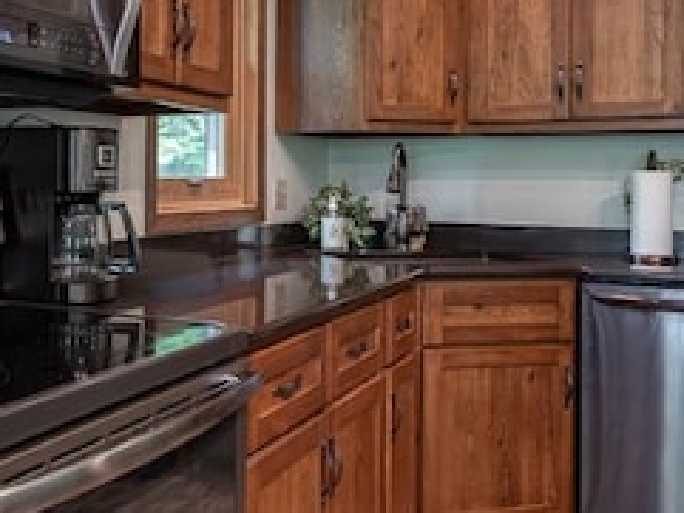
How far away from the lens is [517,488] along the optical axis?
310cm

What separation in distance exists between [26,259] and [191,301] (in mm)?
374

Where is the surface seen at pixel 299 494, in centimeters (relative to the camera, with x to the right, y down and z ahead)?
(-10, 49, 195)

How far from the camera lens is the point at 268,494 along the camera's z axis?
5.87 ft

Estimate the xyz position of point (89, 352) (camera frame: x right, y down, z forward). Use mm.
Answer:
(-377, 146, 1315)

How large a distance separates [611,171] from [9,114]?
2.44 meters

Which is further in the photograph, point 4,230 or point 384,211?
point 384,211

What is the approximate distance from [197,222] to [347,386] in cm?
76

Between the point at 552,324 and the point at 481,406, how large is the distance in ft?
1.14

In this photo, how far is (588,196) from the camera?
3651mm

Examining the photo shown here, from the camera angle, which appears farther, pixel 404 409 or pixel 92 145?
pixel 404 409

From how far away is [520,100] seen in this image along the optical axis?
3.41 m

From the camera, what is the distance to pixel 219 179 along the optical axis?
3035 millimetres

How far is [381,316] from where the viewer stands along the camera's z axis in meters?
2.55

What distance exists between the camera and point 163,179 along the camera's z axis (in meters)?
2.68

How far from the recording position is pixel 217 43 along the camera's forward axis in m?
2.11

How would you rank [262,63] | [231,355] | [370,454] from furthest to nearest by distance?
[262,63]
[370,454]
[231,355]

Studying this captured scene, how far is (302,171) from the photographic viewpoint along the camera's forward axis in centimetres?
355

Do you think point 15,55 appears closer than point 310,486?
Yes

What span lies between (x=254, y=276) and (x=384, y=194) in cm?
139

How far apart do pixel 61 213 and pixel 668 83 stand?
2243 mm

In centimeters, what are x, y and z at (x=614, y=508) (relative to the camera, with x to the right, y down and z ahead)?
(79, 76, 311)

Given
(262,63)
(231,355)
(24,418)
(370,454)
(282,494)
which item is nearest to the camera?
(24,418)
